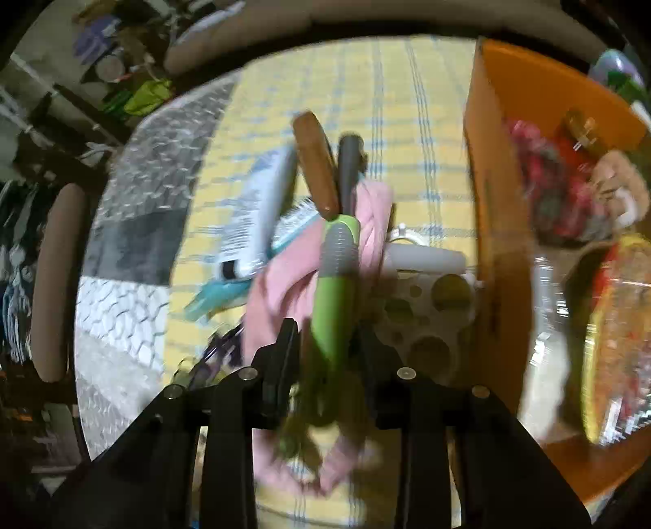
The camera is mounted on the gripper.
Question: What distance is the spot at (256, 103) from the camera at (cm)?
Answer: 26.4 cm

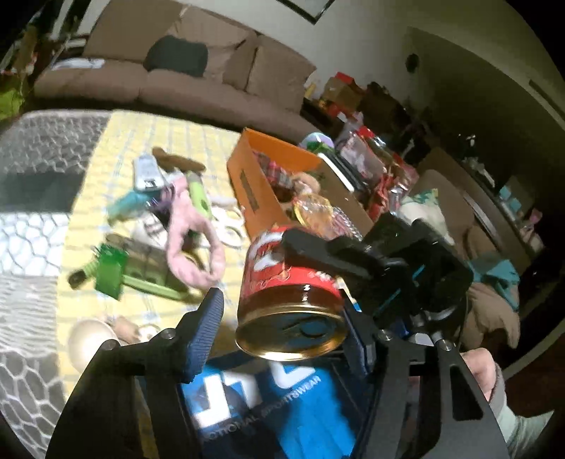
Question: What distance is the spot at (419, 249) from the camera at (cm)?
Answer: 10.0 cm

